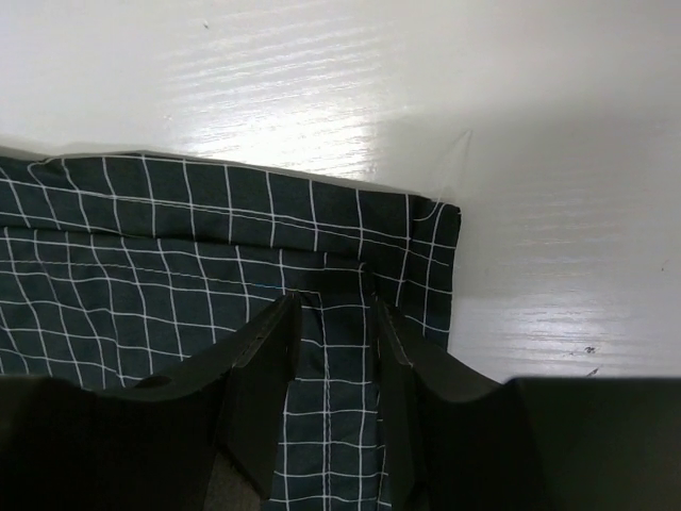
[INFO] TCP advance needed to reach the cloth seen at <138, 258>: 1 in
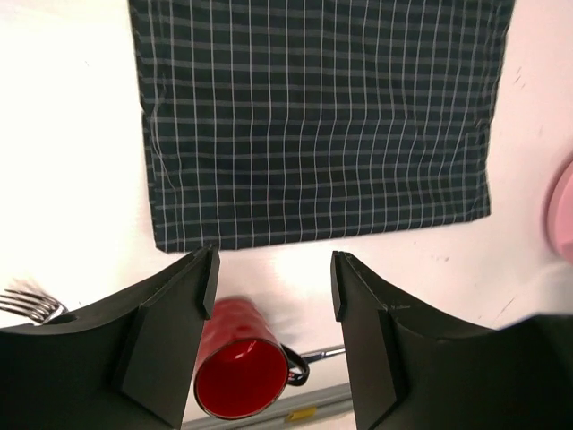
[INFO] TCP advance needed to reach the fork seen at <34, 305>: 2 in
